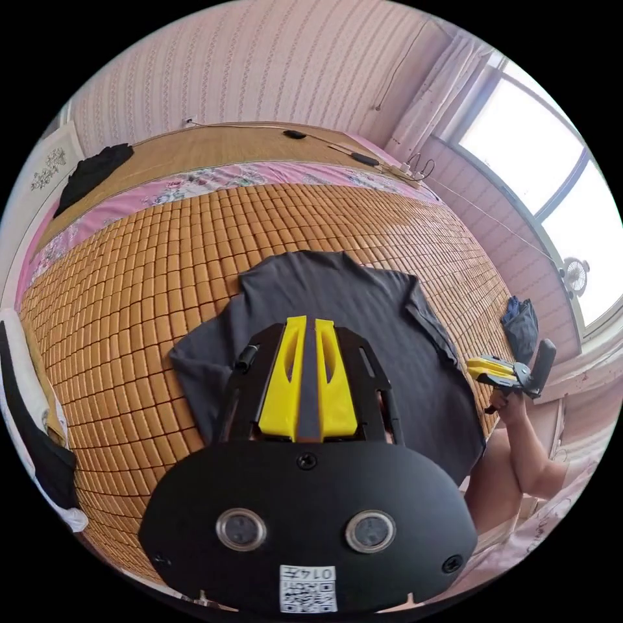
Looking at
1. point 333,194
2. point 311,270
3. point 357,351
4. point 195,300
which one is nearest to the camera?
point 357,351

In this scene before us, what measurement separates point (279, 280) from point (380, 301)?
0.630 feet

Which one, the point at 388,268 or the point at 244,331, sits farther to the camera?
the point at 388,268

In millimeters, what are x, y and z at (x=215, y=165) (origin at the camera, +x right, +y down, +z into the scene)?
(-330, -509, 428)

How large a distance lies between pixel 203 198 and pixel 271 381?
1.595ft

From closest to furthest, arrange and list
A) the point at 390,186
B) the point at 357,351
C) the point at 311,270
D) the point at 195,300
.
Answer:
the point at 357,351 < the point at 195,300 < the point at 311,270 < the point at 390,186

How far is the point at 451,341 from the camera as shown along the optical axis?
0.359 meters

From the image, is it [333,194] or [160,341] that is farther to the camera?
[333,194]

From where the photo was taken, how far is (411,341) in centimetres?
31.7

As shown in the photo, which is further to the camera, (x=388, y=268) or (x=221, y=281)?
(x=388, y=268)

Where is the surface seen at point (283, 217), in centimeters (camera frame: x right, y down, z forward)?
(-6.8, -22.5, 37.2)

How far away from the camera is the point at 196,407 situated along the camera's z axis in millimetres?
186

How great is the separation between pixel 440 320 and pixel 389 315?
169 mm

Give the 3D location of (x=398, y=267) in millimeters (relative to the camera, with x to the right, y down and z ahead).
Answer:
(206, -121, 408)

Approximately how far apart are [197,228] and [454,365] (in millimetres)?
612

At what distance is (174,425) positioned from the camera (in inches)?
6.58

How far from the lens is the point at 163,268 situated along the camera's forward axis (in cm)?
24.7

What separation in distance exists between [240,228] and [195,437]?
1.192 feet

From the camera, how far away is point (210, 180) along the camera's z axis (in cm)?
38.4

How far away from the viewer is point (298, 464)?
0.147ft

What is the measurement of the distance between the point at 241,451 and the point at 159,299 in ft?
0.962

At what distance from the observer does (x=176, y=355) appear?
0.662 feet

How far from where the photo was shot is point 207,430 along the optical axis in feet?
0.585
